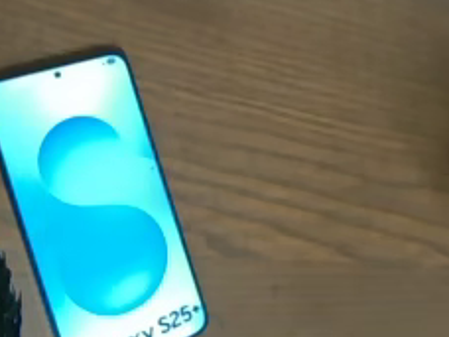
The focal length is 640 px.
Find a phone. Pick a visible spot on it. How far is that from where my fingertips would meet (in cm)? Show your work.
Where the fingertips would meet: pixel (300, 314), depth ≈ 9.5 cm
Phone: pixel (79, 164), depth ≈ 31.9 cm
Forward = object depth - fingertip depth = 31.9 - 9.5 = 22.4 cm
Right of the fingertips ≈ -11.2 cm
Down from the fingertips ≈ 0.4 cm
Straight-line distance = sqrt(forward^2 + right^2 + down^2) = sqrt(22.4^2 + (-11.2)^2 + 0.4^2) = 25.0 cm
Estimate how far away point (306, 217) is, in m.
0.40
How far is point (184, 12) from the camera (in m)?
0.37
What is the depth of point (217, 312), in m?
0.36
